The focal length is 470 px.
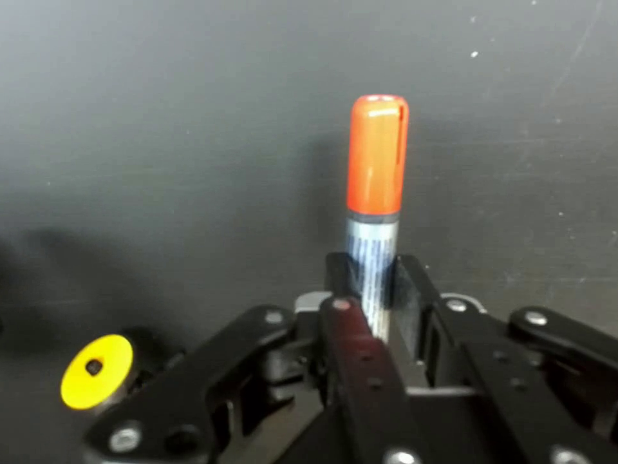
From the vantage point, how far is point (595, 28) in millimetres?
198

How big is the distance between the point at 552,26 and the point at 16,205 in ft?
0.79

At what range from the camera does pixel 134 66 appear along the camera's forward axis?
191mm

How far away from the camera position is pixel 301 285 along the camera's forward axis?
0.756ft

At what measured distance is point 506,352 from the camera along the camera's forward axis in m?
0.10

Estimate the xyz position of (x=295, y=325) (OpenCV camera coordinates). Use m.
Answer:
(-0.004, 0.024, 0.123)

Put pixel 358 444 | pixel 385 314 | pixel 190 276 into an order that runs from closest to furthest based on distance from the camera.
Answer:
pixel 358 444, pixel 385 314, pixel 190 276

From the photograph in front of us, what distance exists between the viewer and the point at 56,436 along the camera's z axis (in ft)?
0.83

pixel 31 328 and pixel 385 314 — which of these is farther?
pixel 31 328

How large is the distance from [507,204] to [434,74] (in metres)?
0.07

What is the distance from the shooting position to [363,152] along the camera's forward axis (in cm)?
15.4

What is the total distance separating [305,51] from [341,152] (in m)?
0.04

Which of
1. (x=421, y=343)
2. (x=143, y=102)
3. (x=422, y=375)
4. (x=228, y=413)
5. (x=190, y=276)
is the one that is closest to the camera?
(x=228, y=413)

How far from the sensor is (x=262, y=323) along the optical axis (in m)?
0.12

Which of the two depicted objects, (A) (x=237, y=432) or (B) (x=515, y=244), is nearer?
(A) (x=237, y=432)

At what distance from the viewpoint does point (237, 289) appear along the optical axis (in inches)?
9.02

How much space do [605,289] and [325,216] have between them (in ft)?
0.48

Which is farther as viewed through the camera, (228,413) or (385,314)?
(385,314)

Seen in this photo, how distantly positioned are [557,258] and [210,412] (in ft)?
0.66

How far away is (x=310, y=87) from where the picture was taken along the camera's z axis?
199 mm

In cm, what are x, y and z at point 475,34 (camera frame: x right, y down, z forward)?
(6.7, -8.0, 19.6)

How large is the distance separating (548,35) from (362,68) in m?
0.08

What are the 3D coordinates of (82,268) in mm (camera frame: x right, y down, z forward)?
(-108, 17, 220)
